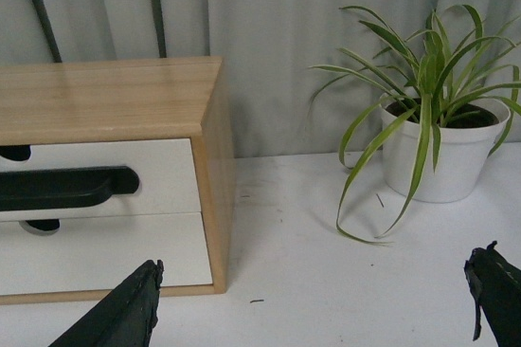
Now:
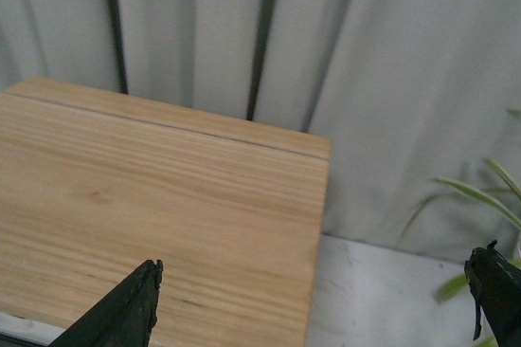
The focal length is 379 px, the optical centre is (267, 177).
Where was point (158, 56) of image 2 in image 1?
[81, 32]
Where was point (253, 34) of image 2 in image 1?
out of view
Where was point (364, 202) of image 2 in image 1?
[272, 114]
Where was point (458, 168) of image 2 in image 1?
[325, 62]
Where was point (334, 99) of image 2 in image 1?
[220, 31]
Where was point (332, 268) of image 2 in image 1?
[263, 173]
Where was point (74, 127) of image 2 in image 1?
[27, 79]
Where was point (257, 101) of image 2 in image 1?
[165, 50]
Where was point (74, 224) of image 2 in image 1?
[43, 107]
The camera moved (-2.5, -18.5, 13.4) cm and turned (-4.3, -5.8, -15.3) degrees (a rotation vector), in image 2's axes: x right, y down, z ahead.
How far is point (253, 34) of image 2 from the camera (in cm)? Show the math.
In image 1: out of view, so can't triangulate
Depth by eye ≈ 40.8 cm
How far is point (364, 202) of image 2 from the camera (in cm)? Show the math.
In image 1: (272, 114)
Lens distortion: small
Corrected for the turn = (272, 114) rotated by (4.3, 5.8, 15.3) degrees = (331, 93)
Parallax in y = 93 − 202 = -109 px
Pixels from centre = 93 − 177 = -84 px
Depth = (focal length × move down − pixels from centre × move ahead) / parallax = (379 × (-18.5) − (-84) × 13.4) / (-109) = (-7011.5 − (-1125.6)) / (-109) = -5885.9 / (-109) = 54.0 cm
